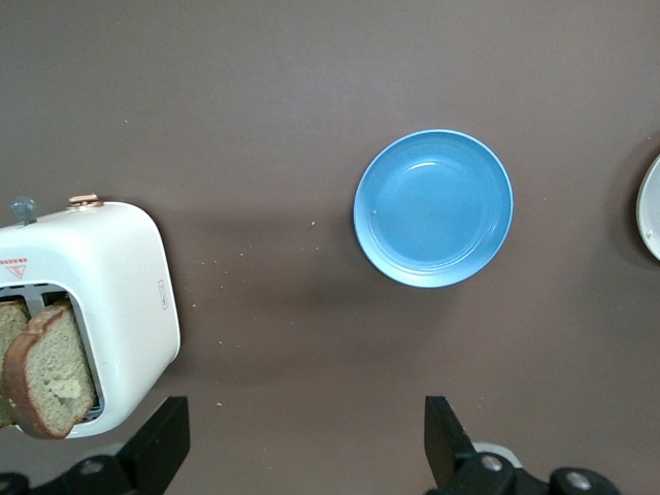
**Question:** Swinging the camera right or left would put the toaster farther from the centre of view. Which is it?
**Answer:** Right.

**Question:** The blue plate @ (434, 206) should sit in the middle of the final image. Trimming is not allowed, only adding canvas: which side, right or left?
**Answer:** Right.

